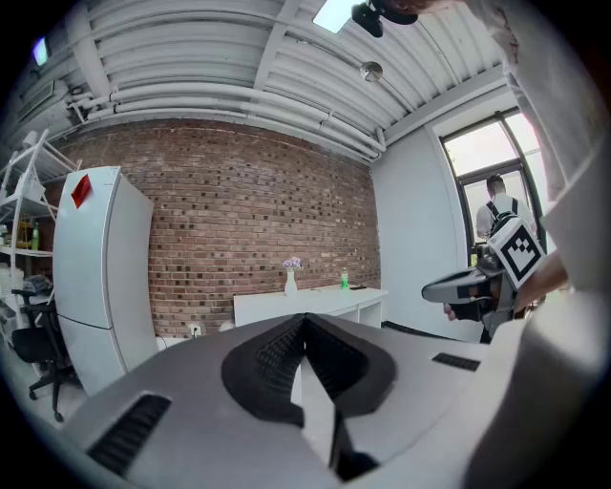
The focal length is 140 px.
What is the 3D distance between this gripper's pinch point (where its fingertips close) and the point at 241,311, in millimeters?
831

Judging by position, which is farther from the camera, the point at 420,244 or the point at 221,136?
the point at 420,244

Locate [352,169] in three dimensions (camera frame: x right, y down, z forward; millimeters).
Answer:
(744, -1124, 1961)

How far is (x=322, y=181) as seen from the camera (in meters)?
1.668

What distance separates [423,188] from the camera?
142.1 centimetres

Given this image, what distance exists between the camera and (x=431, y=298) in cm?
17.6

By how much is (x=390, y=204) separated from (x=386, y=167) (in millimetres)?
616

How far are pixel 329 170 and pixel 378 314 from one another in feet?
5.754

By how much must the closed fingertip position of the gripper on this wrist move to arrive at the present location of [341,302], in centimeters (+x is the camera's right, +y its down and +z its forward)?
(25.5, 35.6, 83.0)

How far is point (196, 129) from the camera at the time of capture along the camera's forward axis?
41.57 inches

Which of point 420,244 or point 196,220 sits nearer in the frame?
point 196,220

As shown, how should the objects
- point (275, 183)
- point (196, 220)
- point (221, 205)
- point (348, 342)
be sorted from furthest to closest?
point (275, 183) > point (221, 205) > point (196, 220) > point (348, 342)

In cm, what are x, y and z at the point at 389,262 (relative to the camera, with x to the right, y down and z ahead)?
(124.4, 26.6, 187.0)

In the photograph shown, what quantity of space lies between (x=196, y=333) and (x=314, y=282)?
1.224 meters

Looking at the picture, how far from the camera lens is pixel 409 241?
163.0 centimetres

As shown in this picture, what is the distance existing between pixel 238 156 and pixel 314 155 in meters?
0.943

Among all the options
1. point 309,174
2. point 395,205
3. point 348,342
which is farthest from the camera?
point 395,205

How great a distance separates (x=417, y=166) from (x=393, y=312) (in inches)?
79.82

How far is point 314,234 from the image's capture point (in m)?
1.542

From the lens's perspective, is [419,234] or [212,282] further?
[419,234]

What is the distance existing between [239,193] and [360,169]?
1858 mm

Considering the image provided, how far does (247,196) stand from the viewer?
126.6cm

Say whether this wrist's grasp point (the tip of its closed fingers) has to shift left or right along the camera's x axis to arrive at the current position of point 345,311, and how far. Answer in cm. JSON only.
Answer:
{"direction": "right", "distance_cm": 28.9}

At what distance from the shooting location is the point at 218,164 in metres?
1.157

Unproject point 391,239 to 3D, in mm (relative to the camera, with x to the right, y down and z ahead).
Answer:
(1266, -64, 1861)

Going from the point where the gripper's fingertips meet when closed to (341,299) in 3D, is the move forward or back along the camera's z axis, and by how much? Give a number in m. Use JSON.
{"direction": "forward", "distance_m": 0.907}

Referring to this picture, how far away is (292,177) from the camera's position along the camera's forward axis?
4.910 ft
